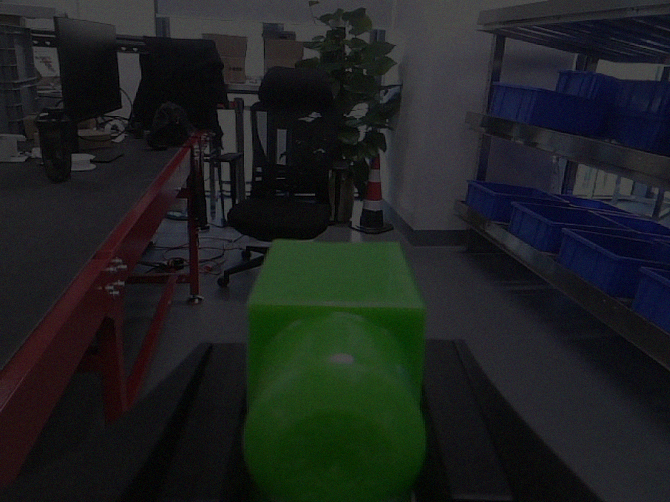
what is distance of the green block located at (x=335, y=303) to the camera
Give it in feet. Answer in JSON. {"result_ft": 0.3}
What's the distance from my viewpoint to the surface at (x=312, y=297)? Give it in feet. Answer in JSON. {"result_ft": 0.3}
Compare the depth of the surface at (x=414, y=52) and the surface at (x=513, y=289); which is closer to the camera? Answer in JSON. {"result": "surface at (x=513, y=289)"}
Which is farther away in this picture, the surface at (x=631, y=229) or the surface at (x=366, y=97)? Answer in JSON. {"result": "surface at (x=366, y=97)"}
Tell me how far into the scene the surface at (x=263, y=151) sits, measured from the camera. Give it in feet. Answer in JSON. {"result_ft": 8.9}
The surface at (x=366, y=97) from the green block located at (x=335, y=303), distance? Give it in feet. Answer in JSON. {"result_ft": 10.9}
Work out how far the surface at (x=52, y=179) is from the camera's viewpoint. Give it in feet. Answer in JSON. {"result_ft": 4.8}
